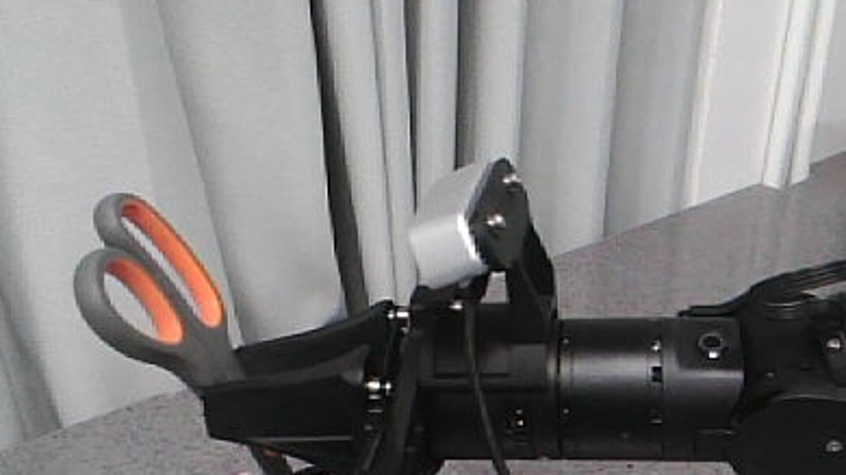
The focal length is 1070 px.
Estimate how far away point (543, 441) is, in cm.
39.1
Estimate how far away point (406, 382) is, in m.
0.381
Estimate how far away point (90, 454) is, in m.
0.643
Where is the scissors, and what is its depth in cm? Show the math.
Position in the image: (144, 254)
Edges: (96, 228), (213, 384)
Size in pixels = sqrt((213 - 96)**2 + (384 - 228)**2) = 195 px
Actual size ~ 7.0 cm
Distance = focal length * actual size / size in pixels = 1070 * 7.0 / 195 = 38.4 cm
